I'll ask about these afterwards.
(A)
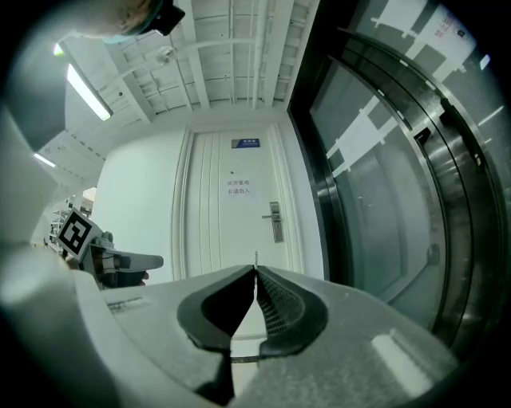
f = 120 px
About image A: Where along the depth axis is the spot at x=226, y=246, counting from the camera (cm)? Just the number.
89.4
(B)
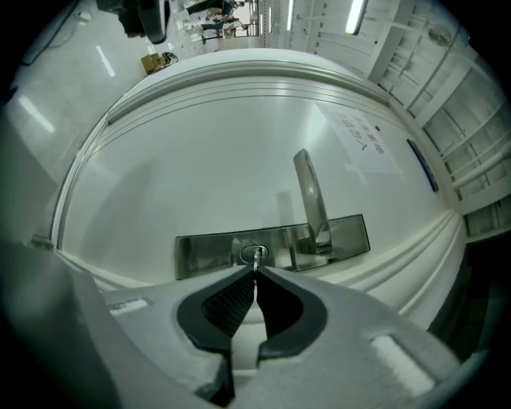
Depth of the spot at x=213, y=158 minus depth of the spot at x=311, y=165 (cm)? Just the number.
8.6
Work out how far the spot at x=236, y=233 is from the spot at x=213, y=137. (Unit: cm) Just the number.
22.3
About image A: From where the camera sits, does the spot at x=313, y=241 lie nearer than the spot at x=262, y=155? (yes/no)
Yes.
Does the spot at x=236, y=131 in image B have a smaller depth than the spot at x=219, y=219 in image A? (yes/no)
Yes.
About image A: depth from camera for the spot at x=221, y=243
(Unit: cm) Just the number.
89.6
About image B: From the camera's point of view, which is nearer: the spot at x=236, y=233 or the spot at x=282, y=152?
spot at x=236, y=233
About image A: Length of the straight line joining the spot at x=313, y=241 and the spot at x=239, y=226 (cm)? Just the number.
61.2
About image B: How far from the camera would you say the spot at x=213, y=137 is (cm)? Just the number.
25.0
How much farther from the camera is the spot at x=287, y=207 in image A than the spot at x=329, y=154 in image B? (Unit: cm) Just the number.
71.3
